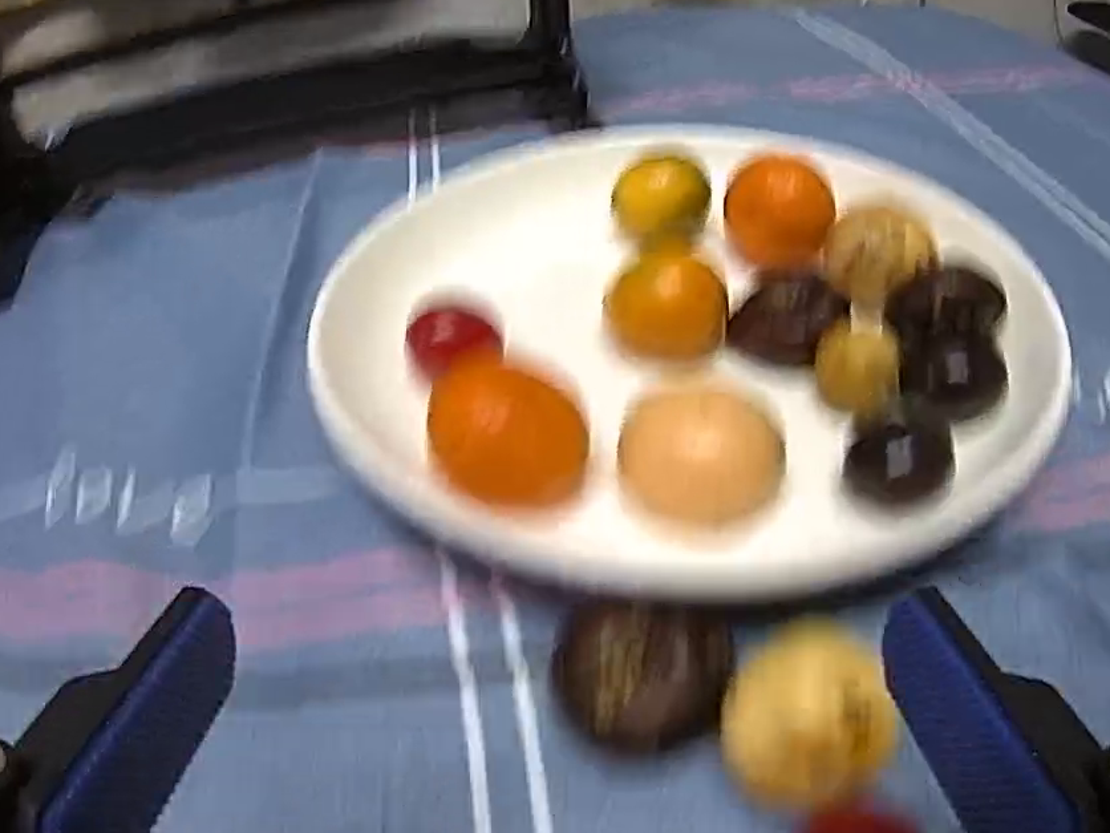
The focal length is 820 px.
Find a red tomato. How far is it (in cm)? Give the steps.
Location: (448, 330)
Edges: (409, 350), (490, 320)
Size in pixels = √((490 - 409)² + (350 - 320)²) = 86 px
Actual size ≈ 2.8 cm
Distance = focal length × actual size / size in pixels = 820 × 2.8 / 86 = 26.7 cm
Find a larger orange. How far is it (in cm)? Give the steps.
Location: (506, 432)
Edges: (427, 428), (588, 439)
Size in pixels = √((588 - 427)² + (439 - 428)²) = 161 px
Actual size ≈ 4.3 cm
Distance = focal length × actual size / size in pixels = 820 × 4.3 / 161 = 21.9 cm
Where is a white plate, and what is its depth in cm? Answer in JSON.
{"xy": [514, 234], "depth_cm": 34.2}
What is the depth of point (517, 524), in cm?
21.7
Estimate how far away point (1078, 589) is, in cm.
18.1
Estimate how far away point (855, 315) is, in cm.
28.5
